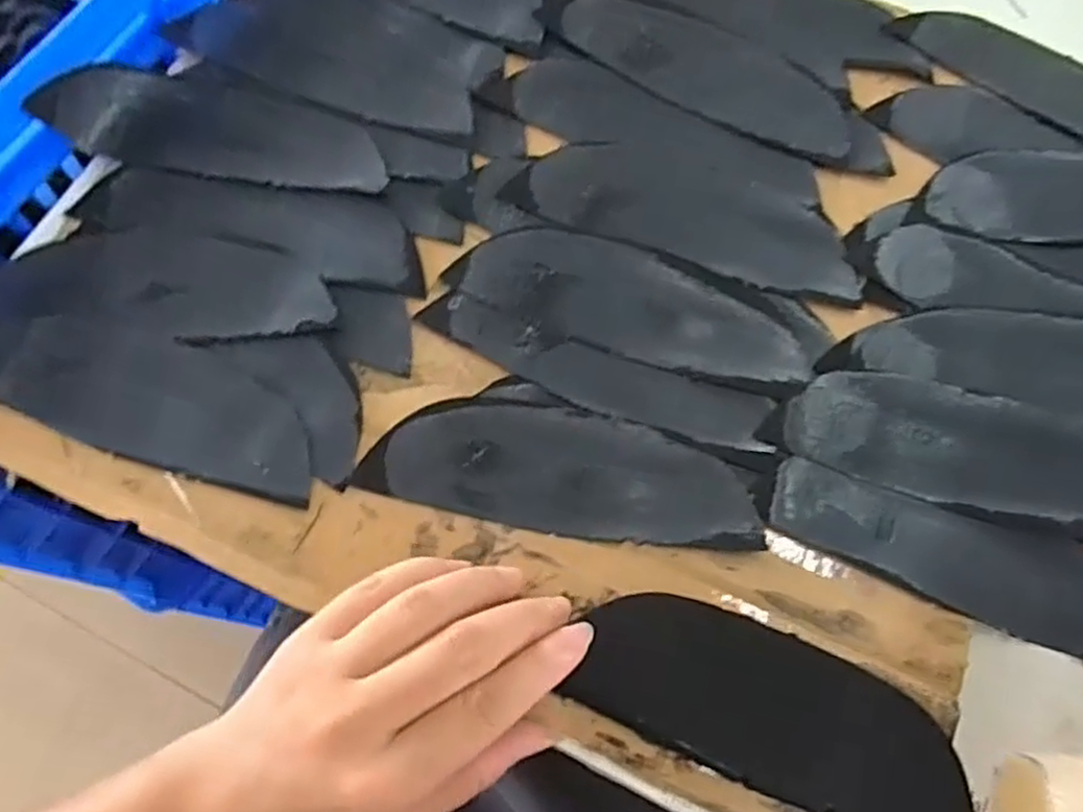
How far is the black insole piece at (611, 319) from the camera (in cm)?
30.3
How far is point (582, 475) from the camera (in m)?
0.284
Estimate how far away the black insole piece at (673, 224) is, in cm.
31.8
